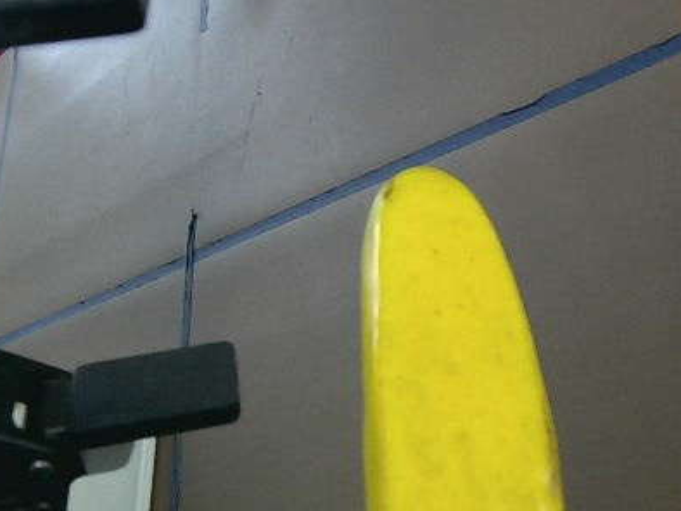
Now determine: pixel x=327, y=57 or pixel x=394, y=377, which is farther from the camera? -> Pixel x=327, y=57
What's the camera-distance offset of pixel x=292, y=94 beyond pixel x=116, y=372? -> Approx. 0.360 meters
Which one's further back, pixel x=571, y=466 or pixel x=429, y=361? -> Pixel x=571, y=466
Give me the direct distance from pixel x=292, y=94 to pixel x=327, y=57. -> Approx. 0.038 meters
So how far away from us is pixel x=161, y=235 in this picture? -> Approx. 0.658 meters
